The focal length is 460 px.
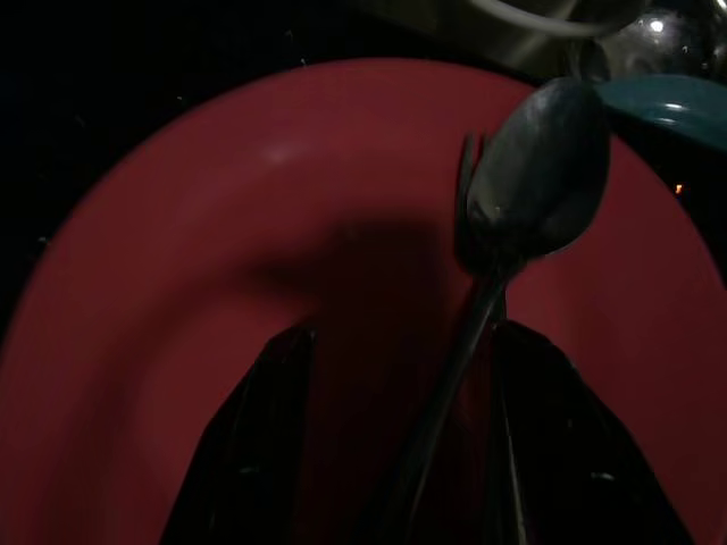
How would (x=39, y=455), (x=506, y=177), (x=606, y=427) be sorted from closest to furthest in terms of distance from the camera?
1. (x=606, y=427)
2. (x=39, y=455)
3. (x=506, y=177)

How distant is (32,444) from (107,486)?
0.020 metres

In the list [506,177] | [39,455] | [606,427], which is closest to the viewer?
[606,427]

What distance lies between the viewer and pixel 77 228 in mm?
129

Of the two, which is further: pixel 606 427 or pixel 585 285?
pixel 585 285

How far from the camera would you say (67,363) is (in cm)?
12.1

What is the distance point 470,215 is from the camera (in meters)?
0.147

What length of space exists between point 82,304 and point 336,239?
0.077 meters

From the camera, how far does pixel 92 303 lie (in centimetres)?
12.9

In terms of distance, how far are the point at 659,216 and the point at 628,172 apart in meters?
0.017

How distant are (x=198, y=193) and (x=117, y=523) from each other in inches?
3.73

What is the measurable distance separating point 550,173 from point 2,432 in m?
0.154

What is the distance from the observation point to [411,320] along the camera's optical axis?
142 millimetres

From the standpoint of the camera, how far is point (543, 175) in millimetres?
132

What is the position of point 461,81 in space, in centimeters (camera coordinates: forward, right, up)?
(15.7, 3.2, 6.3)

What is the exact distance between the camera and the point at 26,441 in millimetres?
109

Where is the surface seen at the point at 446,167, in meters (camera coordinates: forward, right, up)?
(0.160, 0.027, 0.035)

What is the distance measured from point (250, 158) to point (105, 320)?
0.224ft

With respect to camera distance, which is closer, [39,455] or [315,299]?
[39,455]

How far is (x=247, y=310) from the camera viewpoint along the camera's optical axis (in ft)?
0.471

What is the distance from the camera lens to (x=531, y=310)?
13.9 cm

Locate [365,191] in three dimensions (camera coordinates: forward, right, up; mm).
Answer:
(160, -1, 26)

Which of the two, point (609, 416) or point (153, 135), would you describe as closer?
point (609, 416)
